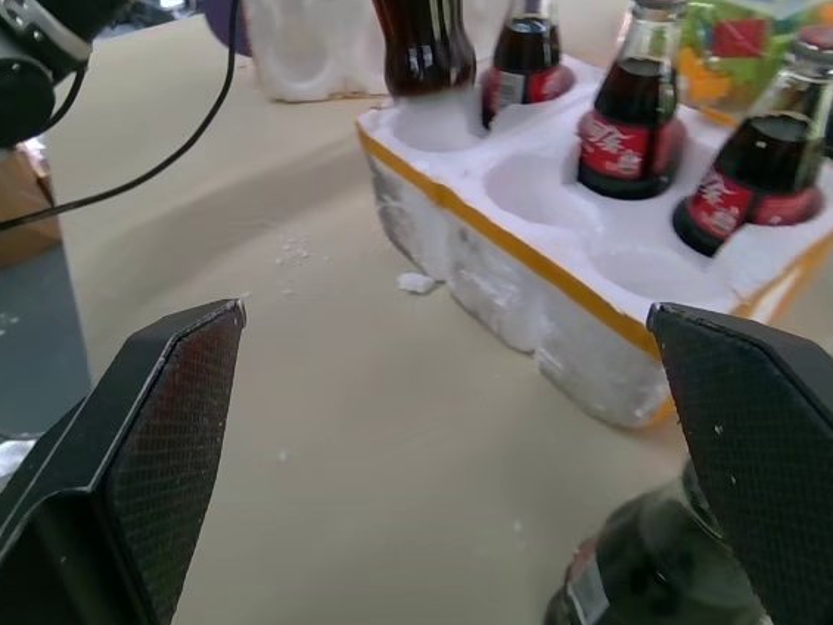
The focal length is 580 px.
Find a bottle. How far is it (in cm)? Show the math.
Location: (630, 134)
Edges: (631, 198), (633, 8)
Size in the image = sqrt((633 - 631)^2 + (198 - 8)^2) = 190 px
Actual size ≈ 10.4 cm
Distance = focal length * actual size / size in the image = 580 * 10.4 / 190 = 31.7 cm
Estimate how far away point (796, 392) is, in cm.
6.6
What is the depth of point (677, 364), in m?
0.094
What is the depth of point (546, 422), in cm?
33.6
